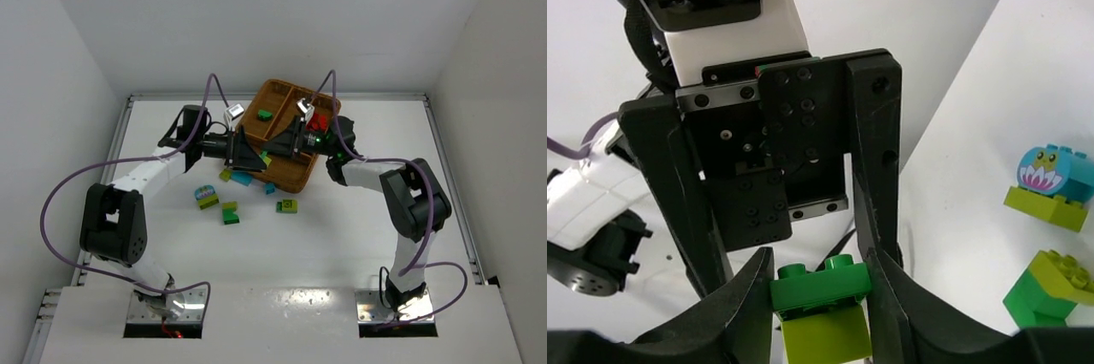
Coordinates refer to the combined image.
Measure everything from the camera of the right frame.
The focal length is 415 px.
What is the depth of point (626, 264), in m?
0.452
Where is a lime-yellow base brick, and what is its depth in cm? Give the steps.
Pixel: (1032, 204)
Endpoints: (1007, 194), (1084, 219)
Apparent size = sqrt((1084 - 1007)^2 + (219 - 194)^2) = 81 px
Physical size ≈ 6.7 cm
Distance from the camera = focal length * physical size / apparent size = 415 * 6.7 / 81 = 34.3 cm
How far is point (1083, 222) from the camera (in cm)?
33.0
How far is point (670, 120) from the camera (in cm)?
15.9
